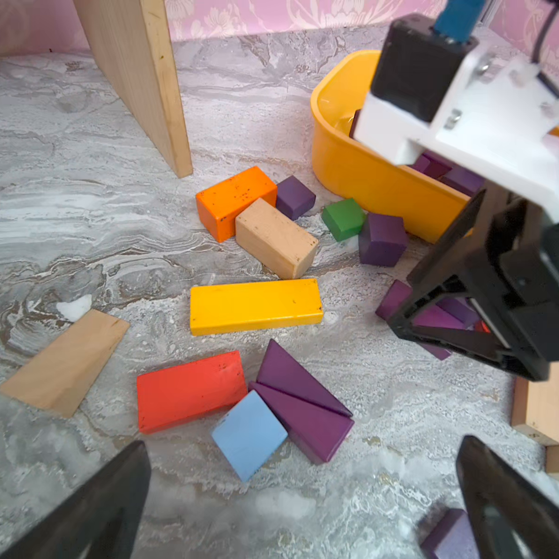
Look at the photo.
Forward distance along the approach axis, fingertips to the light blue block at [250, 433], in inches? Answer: 1.9 in
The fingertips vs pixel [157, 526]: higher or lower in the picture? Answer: higher
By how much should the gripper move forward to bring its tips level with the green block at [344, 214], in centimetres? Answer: 20.4 cm
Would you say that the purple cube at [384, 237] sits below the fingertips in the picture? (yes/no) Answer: no
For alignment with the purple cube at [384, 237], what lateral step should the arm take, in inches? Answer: right 2.5 in
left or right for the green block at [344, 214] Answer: right
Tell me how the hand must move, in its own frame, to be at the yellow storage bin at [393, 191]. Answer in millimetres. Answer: right 72 mm / up 29 mm / forward 194 mm
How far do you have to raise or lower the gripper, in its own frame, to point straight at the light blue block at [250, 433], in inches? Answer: down 2.2 in
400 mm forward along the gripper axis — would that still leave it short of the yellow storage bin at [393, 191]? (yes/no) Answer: no
